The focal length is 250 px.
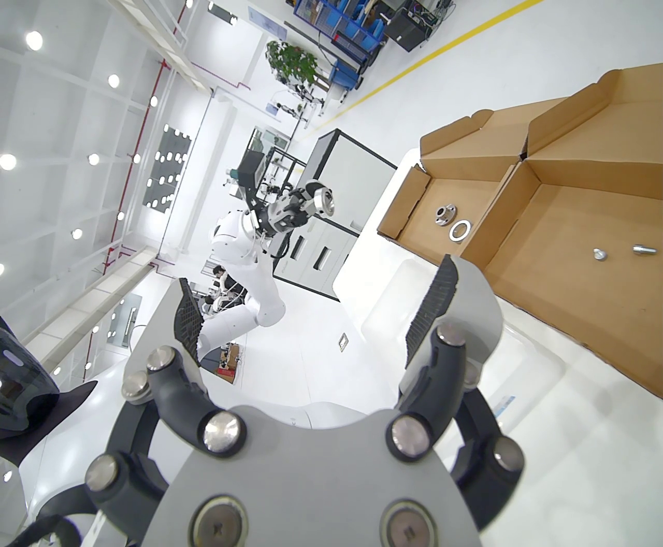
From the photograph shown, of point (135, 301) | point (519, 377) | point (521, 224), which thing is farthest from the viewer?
point (135, 301)

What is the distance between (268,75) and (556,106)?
636.0 cm

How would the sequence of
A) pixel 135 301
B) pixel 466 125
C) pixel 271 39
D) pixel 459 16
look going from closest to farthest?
pixel 466 125, pixel 459 16, pixel 271 39, pixel 135 301

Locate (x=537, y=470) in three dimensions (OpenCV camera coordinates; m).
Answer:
(0.277, 0.255, 0.275)

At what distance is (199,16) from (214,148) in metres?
2.51

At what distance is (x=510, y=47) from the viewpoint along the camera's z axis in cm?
155.0

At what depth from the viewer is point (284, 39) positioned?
483.8 cm

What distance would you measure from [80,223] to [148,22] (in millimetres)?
3345

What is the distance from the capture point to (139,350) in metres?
0.08

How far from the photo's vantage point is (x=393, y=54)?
3876 mm

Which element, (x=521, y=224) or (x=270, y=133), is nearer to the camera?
(x=521, y=224)

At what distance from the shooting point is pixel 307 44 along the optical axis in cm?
484.1

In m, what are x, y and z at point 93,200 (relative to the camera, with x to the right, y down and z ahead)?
(-3.910, -1.153, 4.251)

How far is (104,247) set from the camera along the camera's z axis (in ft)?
16.44

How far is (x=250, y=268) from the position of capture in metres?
0.55

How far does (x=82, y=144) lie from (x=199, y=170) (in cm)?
218.9

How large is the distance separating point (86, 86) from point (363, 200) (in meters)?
4.35

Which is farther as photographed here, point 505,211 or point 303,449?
point 505,211

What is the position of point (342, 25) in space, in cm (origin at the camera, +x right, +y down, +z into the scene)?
(50.3, -461.0, 449.0)

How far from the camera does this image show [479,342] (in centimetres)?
7.6

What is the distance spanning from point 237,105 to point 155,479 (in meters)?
6.64

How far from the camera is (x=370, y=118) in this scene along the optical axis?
12.235 feet

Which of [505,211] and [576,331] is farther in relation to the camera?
[505,211]
